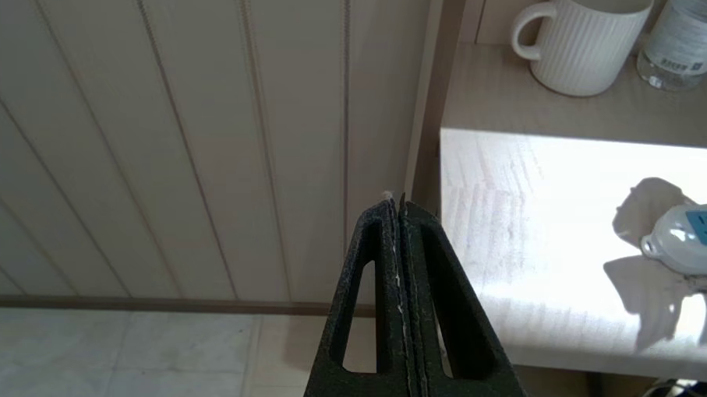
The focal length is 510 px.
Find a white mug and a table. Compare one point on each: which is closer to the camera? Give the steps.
White mug: pixel (585, 30), depth: about 47.9 cm
Table: pixel (538, 206), depth: about 43.3 cm
Comparison: 43.3 < 47.9
Closer to the camera: table
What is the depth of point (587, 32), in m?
0.479
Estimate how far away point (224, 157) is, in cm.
75.1
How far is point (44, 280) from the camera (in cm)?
105.0
